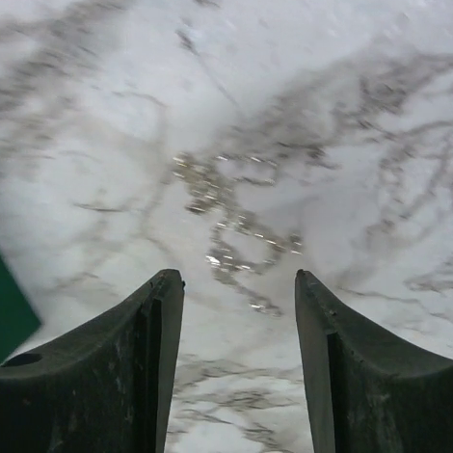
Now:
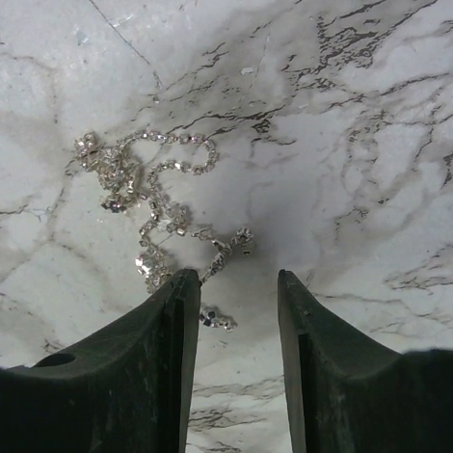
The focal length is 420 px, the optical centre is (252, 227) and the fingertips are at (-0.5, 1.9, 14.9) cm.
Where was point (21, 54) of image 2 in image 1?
[144, 94]
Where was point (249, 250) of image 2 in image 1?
[298, 250]
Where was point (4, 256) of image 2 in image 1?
[102, 246]
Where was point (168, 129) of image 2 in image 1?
[244, 152]
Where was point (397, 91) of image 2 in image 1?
[418, 132]
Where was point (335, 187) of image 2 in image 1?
[369, 203]
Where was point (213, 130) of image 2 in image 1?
[278, 155]
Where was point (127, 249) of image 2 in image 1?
[201, 244]
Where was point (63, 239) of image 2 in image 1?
[151, 234]
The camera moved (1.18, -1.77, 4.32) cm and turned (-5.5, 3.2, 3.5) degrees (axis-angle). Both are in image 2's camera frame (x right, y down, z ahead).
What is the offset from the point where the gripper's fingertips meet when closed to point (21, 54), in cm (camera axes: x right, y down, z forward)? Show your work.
Same point in image 1: (144, 94)
Lens distortion: small
Without the rotation = (144, 94) rotated by (5.5, -3.2, -3.5) degrees = (105, 53)
Parallax in x = 105 - 21 = 84 px
Pixels from centre = 105 - 252 = -147 px
Depth = (focal length * move right - pixels from centre * move ahead) / parallax = (420 * 1.18 - (-147) * 4.32) / 84 = (495.6 - (-635.04)) / 84 = 1130.64 / 84 = 13.5 cm
Right of the camera = (x - centre x) * depth / focal length = (21 - 252) * 13.5 / 420 = -7.4 cm
Down from the camera = (y - centre y) * depth / focal length = (54 - 227) * 13.5 / 420 = -5.6 cm
From the fingertips = (right, down, depth) - fingertips = (-7.4, -5.6, 13.5) - (-0.5, 1.9, 14.9) = (-6.9, -7.5, -1.4) cm
Between the fingers? no
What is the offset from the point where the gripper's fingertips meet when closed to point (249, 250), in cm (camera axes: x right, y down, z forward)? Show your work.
Same point in image 1: (298, 250)
Lens distortion: small
Without the rotation = (298, 250) rotated by (5.5, -3.2, -3.5) degrees = (274, 208)
Parallax in y = 208 - 250 = -42 px
Pixels from centre = 208 - 227 = -19 px
Depth = (focal length * move down - pixels from centre * move ahead) / parallax = (420 * (-1.77) - (-19) * 4.32) / (-42) = (-743.4 - (-82.08)) / (-42) = -661.32 / (-42) = 15.7 cm
Right of the camera = (x - centre x) * depth / focal length = (249 - 252) * 15.7 / 420 = -0.1 cm
Down from the camera = (y - centre y) * depth / focal length = (250 - 227) * 15.7 / 420 = 0.9 cm
From the fingertips = (right, down, depth) - fingertips = (-0.1, 0.9, 15.7) - (-0.5, 1.9, 14.9) = (0.4, -1.0, 0.8) cm
Between the fingers? maybe
